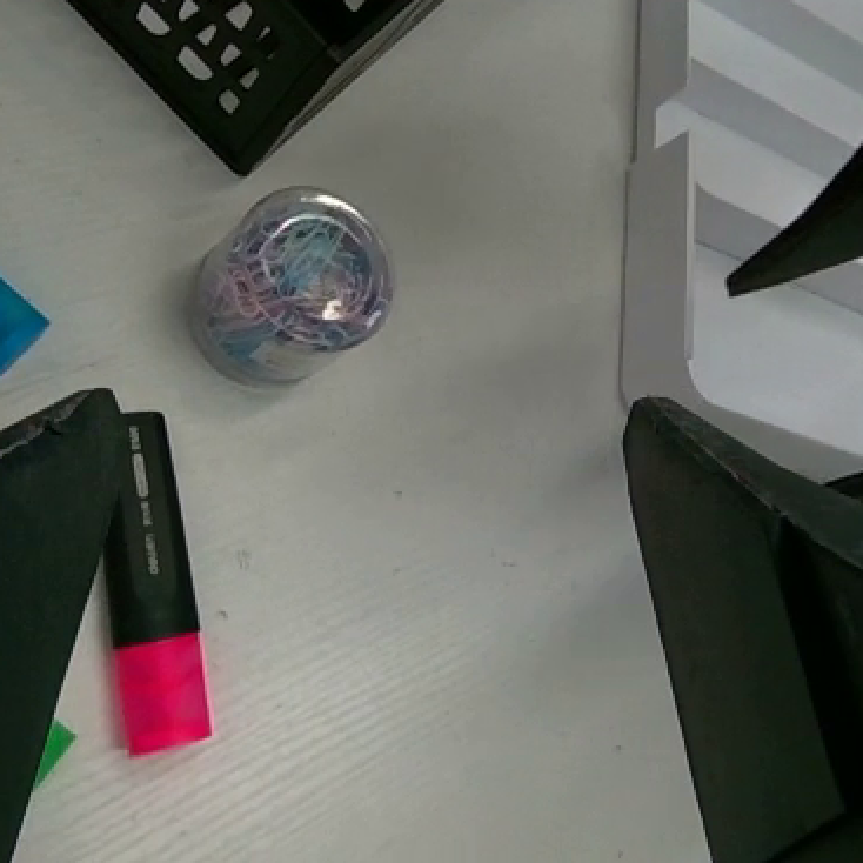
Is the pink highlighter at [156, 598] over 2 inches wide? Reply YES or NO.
NO.

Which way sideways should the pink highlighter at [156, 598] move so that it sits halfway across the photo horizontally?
right

